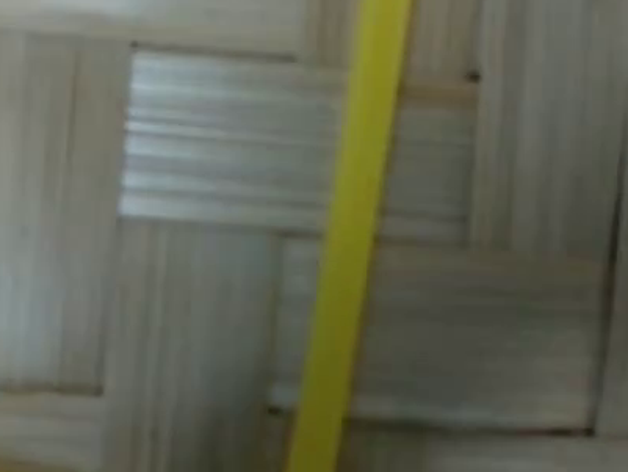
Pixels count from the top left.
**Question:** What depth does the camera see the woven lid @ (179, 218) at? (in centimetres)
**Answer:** 12.6cm

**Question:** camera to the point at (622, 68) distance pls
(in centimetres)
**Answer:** 12.6cm

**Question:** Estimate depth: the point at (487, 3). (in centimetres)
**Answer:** 12.5cm

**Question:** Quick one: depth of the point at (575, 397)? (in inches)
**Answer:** 5.1in

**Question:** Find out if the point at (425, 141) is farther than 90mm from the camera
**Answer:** Yes

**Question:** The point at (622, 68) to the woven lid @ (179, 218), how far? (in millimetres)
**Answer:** 41mm

